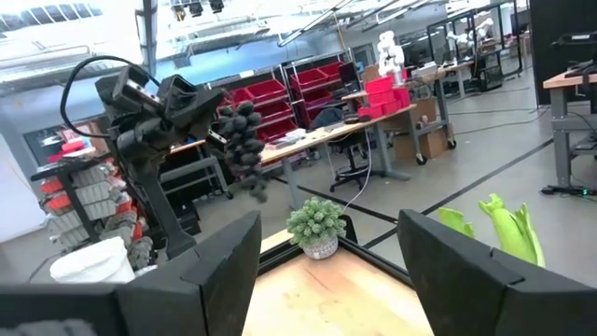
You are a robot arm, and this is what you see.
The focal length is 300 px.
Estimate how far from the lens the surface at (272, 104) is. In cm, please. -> I'd say 449 cm.
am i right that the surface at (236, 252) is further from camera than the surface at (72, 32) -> nope
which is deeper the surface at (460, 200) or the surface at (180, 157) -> I'd go with the surface at (180, 157).
